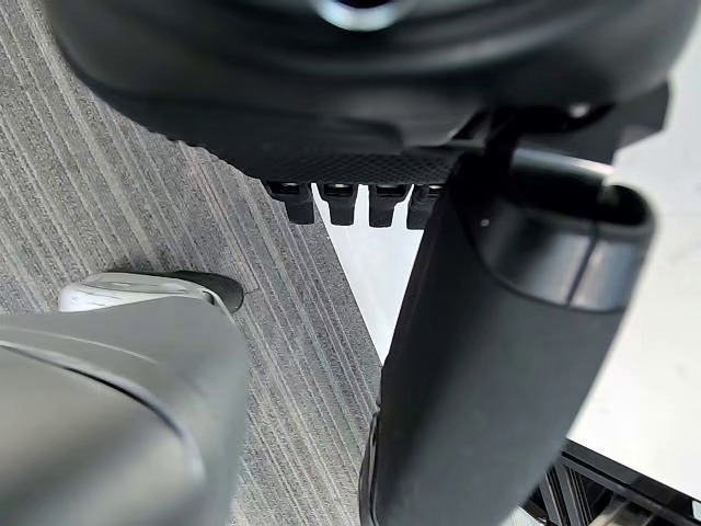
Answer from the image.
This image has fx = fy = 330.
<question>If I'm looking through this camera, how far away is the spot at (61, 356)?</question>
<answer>14.8 cm</answer>
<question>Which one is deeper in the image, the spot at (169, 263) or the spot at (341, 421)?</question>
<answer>the spot at (341, 421)</answer>
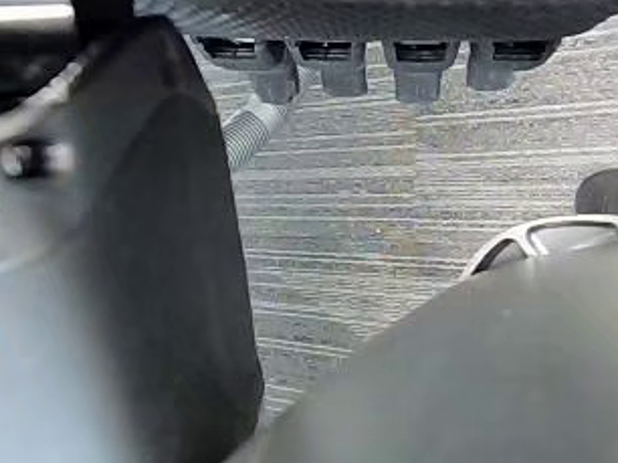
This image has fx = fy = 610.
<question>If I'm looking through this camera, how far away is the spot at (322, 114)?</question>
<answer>74.8 cm</answer>
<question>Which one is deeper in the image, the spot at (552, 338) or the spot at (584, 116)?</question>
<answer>the spot at (584, 116)</answer>
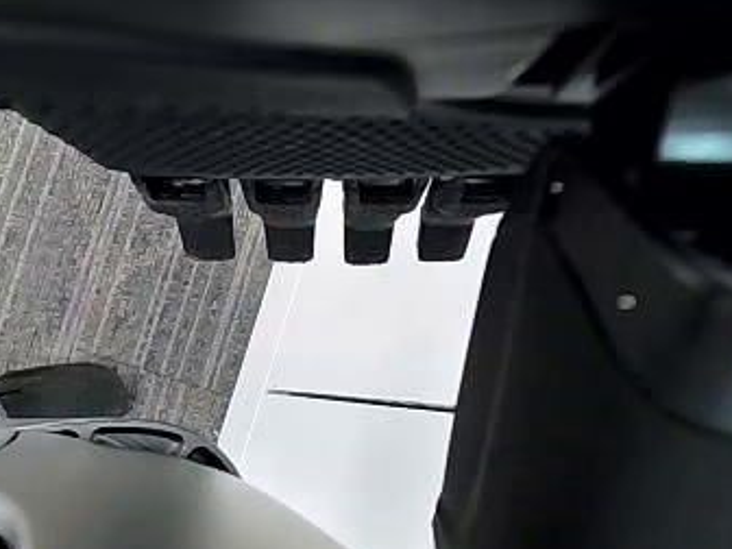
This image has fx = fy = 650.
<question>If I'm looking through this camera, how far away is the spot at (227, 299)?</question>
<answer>63.2 cm</answer>
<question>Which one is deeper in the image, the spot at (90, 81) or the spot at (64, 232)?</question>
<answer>the spot at (64, 232)</answer>
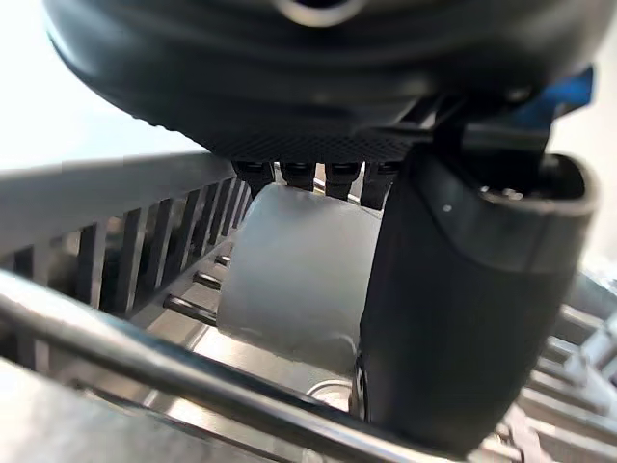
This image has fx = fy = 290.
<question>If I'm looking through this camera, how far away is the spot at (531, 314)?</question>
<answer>4.5 cm</answer>
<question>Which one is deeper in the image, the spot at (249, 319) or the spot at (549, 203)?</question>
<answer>the spot at (249, 319)</answer>
